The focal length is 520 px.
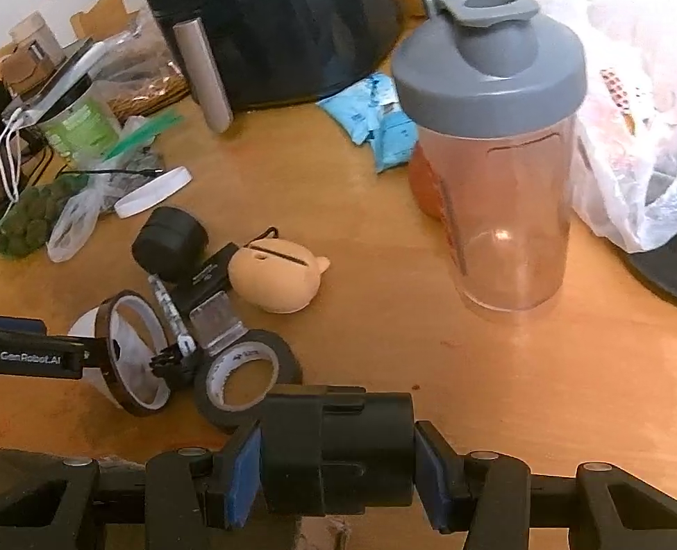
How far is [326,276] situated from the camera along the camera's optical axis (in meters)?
0.394

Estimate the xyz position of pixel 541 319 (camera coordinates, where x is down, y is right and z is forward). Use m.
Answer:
(0.027, 0.130, 0.315)

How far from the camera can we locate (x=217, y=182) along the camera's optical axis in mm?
526

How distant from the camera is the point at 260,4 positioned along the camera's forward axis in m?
0.488

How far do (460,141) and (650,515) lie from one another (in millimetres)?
180

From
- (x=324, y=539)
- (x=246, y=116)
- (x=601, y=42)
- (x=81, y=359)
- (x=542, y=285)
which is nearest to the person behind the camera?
(x=324, y=539)

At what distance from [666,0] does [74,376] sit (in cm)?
49.4

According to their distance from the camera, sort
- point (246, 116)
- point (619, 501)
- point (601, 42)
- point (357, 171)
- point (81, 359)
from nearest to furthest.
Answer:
point (619, 501)
point (81, 359)
point (601, 42)
point (357, 171)
point (246, 116)

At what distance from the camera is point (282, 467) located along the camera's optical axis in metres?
0.117

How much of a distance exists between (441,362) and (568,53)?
7.80 inches

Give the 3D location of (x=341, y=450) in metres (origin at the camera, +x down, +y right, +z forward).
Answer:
(0.041, 0.001, 0.118)

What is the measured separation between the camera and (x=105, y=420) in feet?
1.200

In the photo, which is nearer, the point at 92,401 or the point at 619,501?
the point at 619,501

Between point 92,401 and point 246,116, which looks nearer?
point 92,401

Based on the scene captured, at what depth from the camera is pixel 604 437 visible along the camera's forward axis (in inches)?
9.98

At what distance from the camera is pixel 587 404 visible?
0.884ft

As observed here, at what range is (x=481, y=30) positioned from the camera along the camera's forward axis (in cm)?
18.0

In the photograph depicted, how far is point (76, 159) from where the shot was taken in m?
0.627

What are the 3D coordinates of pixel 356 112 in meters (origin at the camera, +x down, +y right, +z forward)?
(-0.162, 0.018, 0.503)

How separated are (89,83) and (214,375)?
19.40 inches

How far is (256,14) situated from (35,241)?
1.225 ft

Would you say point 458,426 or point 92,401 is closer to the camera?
point 458,426

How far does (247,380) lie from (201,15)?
1.288 ft
